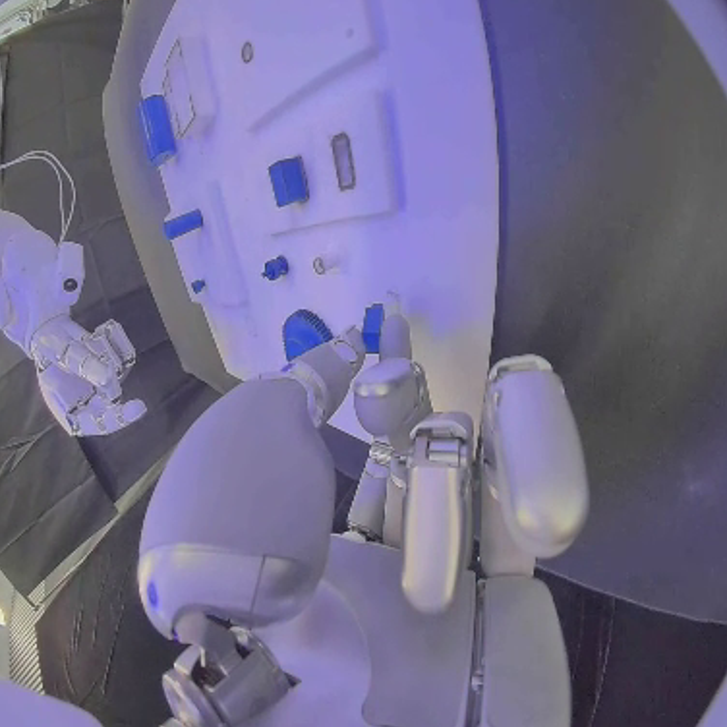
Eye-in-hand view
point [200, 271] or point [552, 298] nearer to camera point [552, 298]
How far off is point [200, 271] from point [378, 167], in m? approx. 0.252 meters
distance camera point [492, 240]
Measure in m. approx. 0.114 meters
